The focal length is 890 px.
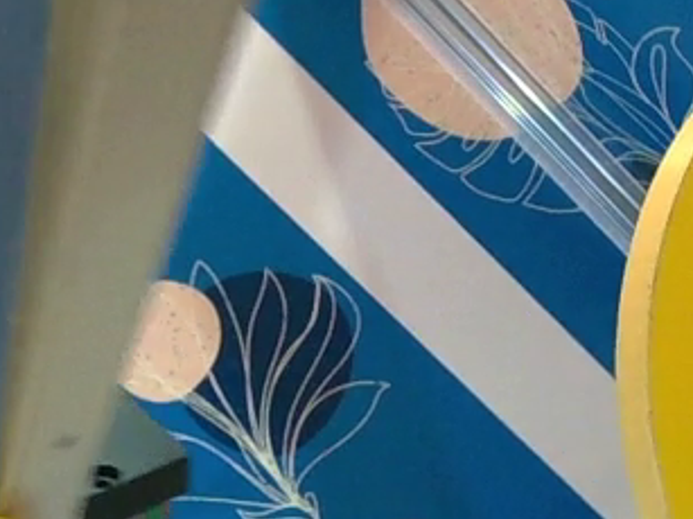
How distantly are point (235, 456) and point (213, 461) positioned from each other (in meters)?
0.020

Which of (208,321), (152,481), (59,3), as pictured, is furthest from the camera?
(208,321)

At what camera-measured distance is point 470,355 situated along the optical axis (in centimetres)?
83.1

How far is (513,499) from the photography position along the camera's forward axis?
2.732 feet

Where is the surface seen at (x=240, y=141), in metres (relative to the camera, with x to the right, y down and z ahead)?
(-0.095, -0.106, 0.791)

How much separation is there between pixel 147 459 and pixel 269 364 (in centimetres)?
62.1

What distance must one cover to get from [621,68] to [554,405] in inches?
12.64

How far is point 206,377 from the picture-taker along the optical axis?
772mm

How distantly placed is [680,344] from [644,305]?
0.038 ft

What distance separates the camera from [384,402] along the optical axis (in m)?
0.808

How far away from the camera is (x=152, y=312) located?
764 mm

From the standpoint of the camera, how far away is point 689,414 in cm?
19.7

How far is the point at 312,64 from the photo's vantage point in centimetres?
81.1

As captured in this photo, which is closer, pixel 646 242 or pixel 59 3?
pixel 59 3

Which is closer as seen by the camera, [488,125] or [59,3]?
[59,3]

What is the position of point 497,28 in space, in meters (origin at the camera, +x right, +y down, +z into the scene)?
(0.139, -0.213, 0.810)

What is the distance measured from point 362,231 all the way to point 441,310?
104 mm

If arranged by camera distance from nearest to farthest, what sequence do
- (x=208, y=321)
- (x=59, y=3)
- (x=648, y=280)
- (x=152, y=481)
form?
(x=59, y=3) → (x=152, y=481) → (x=648, y=280) → (x=208, y=321)

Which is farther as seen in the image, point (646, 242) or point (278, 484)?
point (278, 484)

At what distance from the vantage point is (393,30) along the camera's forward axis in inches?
32.68

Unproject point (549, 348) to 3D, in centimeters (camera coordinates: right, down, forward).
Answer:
(19.4, 8.5, 85.1)

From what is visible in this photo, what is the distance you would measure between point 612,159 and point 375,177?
0.745 ft

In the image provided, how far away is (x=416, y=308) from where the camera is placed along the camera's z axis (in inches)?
32.33
